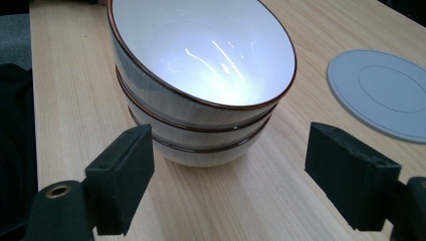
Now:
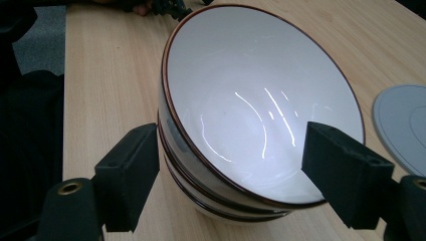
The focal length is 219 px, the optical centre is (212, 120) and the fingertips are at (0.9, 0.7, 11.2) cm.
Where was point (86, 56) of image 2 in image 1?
[54, 45]
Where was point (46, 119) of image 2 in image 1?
[16, 110]
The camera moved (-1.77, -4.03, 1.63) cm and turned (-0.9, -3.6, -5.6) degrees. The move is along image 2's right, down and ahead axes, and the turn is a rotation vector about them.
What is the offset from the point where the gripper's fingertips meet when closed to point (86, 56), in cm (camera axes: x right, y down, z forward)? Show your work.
In image 1: (54, 45)
Lens distortion: small
Without the rotation = (54, 45) rotated by (0.9, 3.6, 5.6) degrees = (81, 30)
Parallax in y = 30 − 56 = -26 px
Pixels from centre = 30 − 120 = -90 px
Depth = (focal length × move down − pixels from centre × move ahead) / parallax = (219 × (-4.03) − (-90) × 1.63) / (-26) = (-882.57 − (-146.7)) / (-26) = -735.87 / (-26) = 28.3 cm
Right of the camera = (x − centre x) × depth / focal length = (86 − 212) × 28.3 / 219 = -16.3 cm
Down from the camera = (y − centre y) × depth / focal length = (56 − 120) × 28.3 / 219 = -8.3 cm
From the fingertips = (right, down, depth) − fingertips = (-16.3, -8.3, 28.3) − (0.9, 0.7, 11.2) = (-17.2, -9.0, 17.1) cm
Is that point where the fingertips would close? no
